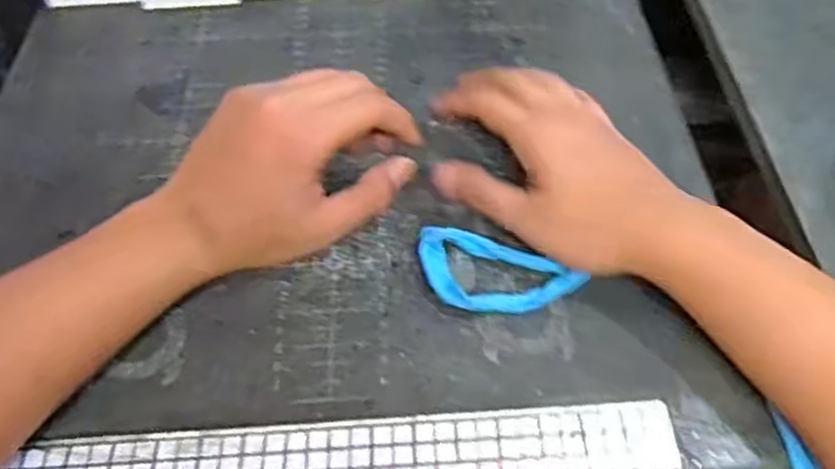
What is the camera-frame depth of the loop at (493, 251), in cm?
38.5
